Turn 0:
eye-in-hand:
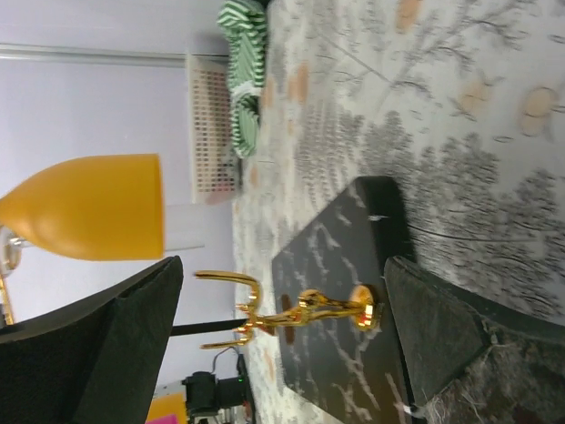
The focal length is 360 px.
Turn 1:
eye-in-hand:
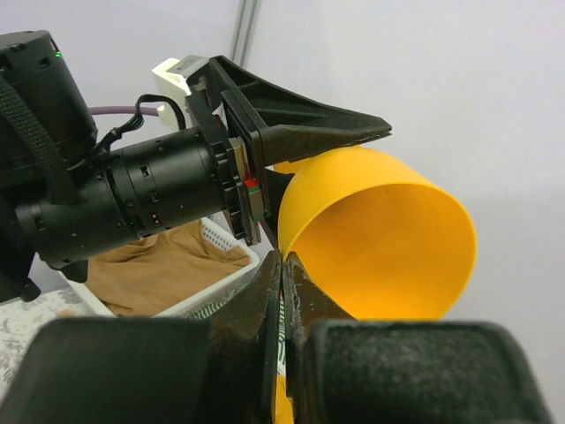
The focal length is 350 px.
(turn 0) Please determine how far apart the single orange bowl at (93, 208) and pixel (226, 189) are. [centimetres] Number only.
53.2

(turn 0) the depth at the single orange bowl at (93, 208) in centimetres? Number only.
23.7

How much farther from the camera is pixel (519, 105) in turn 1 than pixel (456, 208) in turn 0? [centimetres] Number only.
28.9

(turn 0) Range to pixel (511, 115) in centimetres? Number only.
11.9

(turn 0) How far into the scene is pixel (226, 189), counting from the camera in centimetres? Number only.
76.7

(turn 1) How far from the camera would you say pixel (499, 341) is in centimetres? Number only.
3.3

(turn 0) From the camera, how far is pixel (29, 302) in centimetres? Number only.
95.6

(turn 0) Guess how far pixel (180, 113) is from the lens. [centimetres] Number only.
96.2

